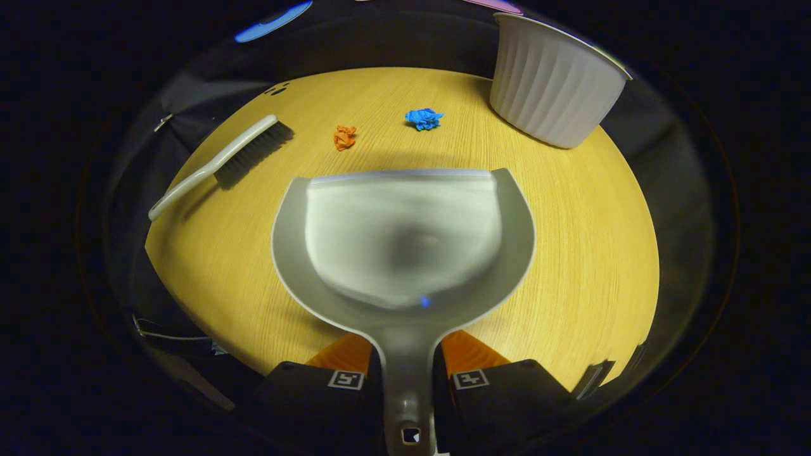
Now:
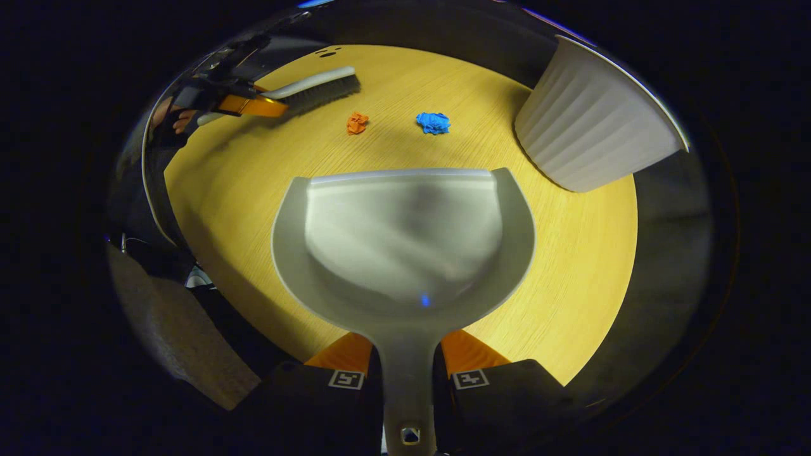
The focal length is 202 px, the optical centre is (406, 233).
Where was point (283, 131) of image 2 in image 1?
[259, 170]
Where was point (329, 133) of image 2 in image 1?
[316, 155]
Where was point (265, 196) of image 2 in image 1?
[262, 238]
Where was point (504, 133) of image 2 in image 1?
[487, 116]
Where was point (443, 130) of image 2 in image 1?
[436, 123]
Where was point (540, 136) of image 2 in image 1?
[522, 108]
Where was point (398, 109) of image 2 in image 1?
[380, 117]
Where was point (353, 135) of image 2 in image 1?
[345, 150]
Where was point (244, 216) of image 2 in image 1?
[243, 269]
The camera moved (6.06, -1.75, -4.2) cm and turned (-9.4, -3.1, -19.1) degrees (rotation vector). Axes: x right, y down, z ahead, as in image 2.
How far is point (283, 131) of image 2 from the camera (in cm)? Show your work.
In image 1: (259, 170)
Lens distortion: too large to triangulate
Estimated depth ≈ 27.0 cm
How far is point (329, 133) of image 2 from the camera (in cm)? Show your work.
In image 1: (316, 155)
Lens distortion: too large to triangulate
Estimated depth ≈ 26.4 cm
